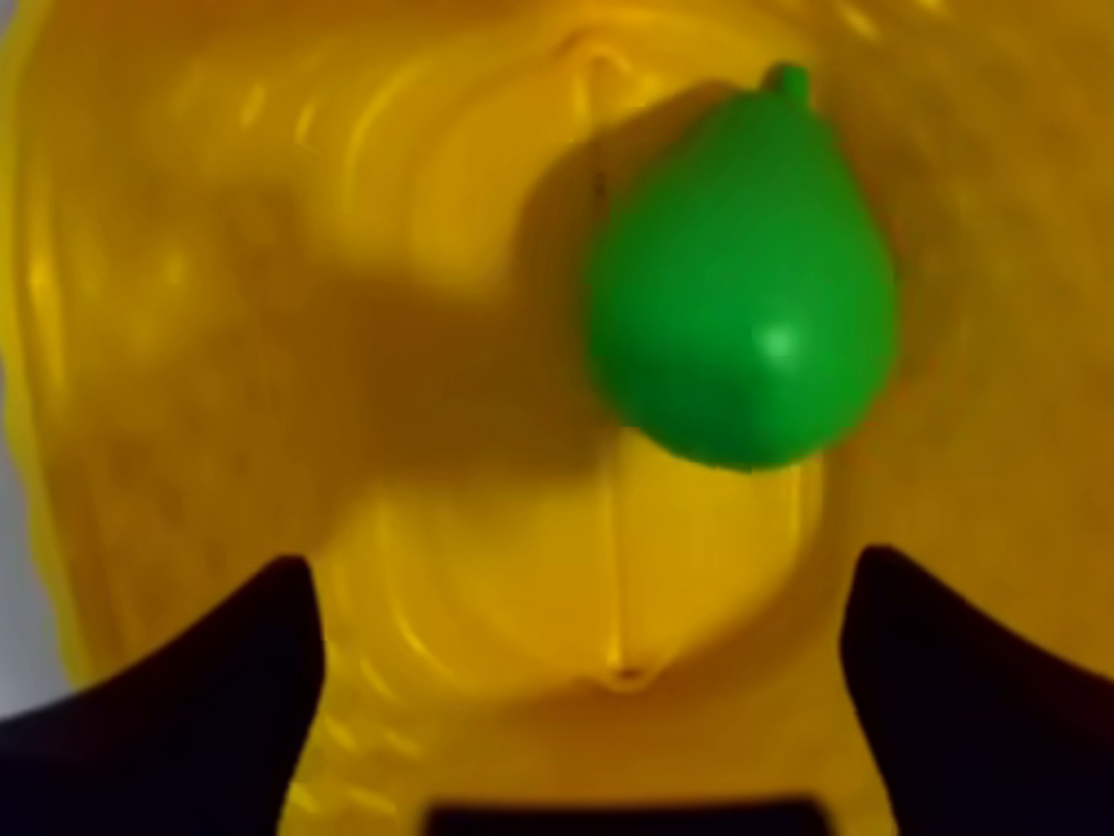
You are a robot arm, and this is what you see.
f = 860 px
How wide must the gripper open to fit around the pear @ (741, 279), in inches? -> roughly 2.3 in
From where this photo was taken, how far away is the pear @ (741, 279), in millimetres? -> 141 mm from the camera.
